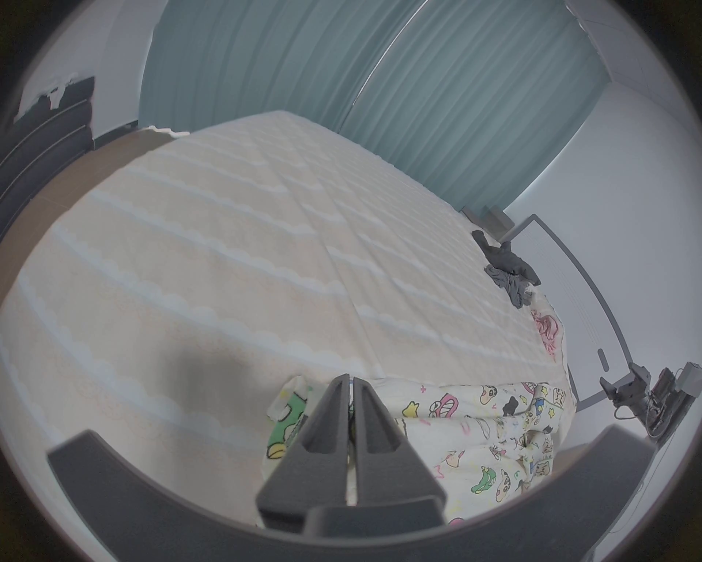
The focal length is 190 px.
Question: In terms of distance to the camera, which is greater: the point at 490,232 or the point at 208,164?
Answer: The point at 490,232, it's more distant.

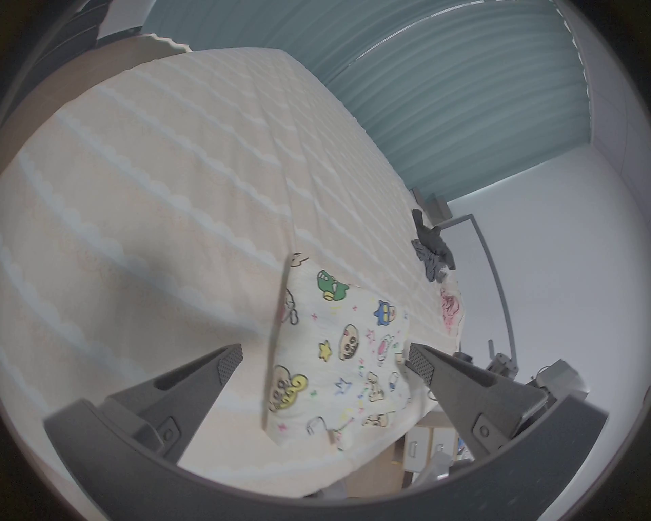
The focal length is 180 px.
Question: In terms of distance to the camera, which is greater: the point at 318,174 or the point at 217,336?
Answer: The point at 318,174, it's more distant.

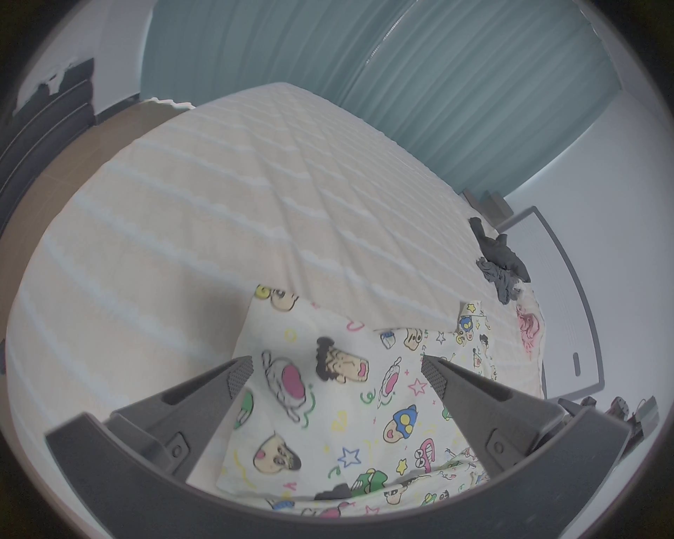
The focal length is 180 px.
Question: In terms of distance to the camera, which is greater: the point at 213,301 or the point at 345,148?
Answer: The point at 345,148, it's more distant.

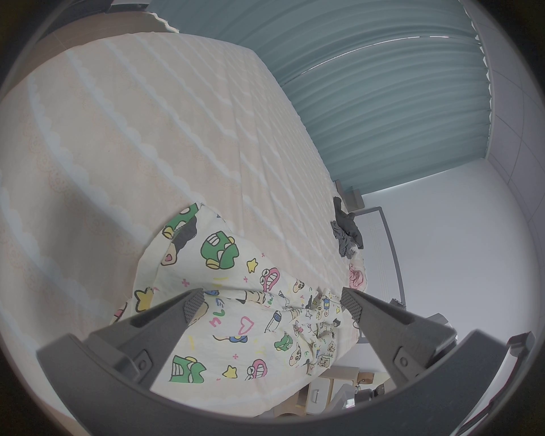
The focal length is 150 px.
Question: In terms of distance to the camera, which is greater: the point at 219,278 or the point at 279,318?
Answer: The point at 279,318, it's more distant.

